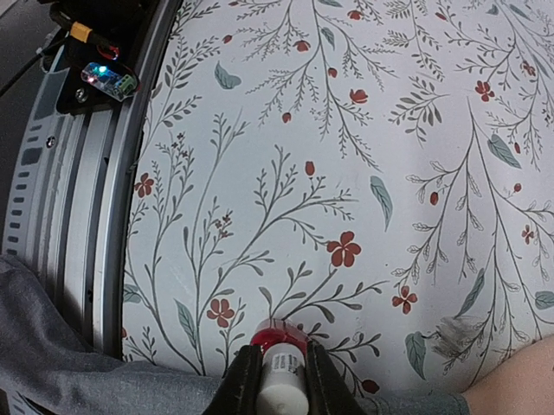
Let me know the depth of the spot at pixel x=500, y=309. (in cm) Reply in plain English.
Looking through the camera, the spot at pixel x=500, y=309 is about 14.2 centimeters away.

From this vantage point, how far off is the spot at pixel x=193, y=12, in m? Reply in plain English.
The camera sees the spot at pixel x=193, y=12 at a depth of 0.207 meters.

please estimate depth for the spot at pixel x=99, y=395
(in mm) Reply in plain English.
The z-distance from the camera to the spot at pixel x=99, y=395 is 105 millimeters.

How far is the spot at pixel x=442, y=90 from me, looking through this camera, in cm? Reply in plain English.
The distance between the lens and the spot at pixel x=442, y=90 is 17.5 centimeters.

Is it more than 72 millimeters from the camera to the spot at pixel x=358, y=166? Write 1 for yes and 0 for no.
1

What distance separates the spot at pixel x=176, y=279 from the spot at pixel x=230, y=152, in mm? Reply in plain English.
The distance from the spot at pixel x=176, y=279 to the spot at pixel x=230, y=152 is 83 millimeters.

